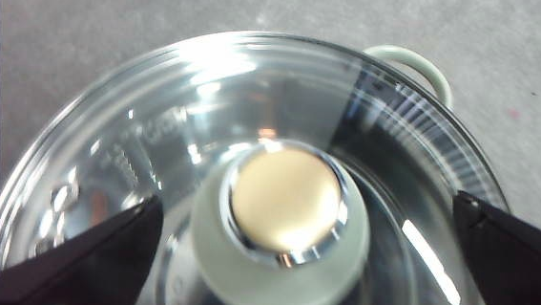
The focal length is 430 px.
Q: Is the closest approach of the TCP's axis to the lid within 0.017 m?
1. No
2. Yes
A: 1.
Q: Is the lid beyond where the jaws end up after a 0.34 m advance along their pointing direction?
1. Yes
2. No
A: 2.
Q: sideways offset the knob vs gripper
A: 0.009 m to the left
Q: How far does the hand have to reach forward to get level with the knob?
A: 0.009 m
